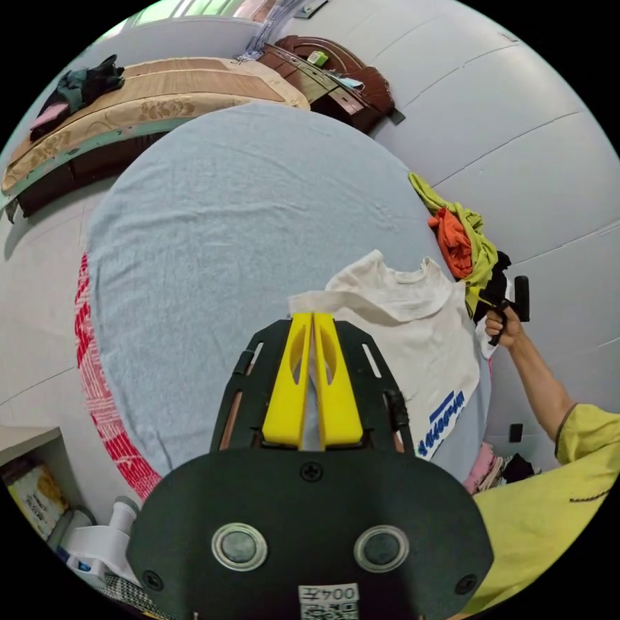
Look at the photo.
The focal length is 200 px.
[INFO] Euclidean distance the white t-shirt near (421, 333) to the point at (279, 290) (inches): 13
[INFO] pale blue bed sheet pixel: (239, 223)
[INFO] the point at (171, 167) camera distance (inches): 8
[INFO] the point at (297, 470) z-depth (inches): 2
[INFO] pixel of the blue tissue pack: not in view
